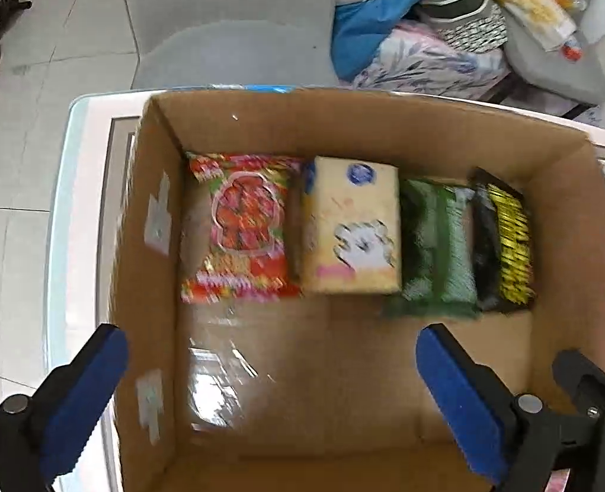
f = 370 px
Operator: Please report the distance between the lens and the spot at (442, 174). Give it in cm.
Robot: About 28.1 centimetres from the camera.
Operator: What's the camera's distance to the point @ (241, 227)? Give it in cm.
Robot: 23.8 centimetres or so.
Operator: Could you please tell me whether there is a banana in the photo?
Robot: No, there isn't.
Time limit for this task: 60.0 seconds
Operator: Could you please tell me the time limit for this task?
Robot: The time limit is 60.0 seconds.
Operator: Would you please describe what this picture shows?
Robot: A gripper with blue pads is held over an open cardboard box containing a row of colourful packets, with grey seats and some belongings in the background.
Operator: distance from camera to the open cardboard box @ (155, 269)? Give it in cm.
Robot: 21.2 centimetres from the camera.
Operator: Tell me the distance from the viewpoint to the bear @ (354, 227). Give it in cm.
Robot: 23.1 centimetres from the camera.
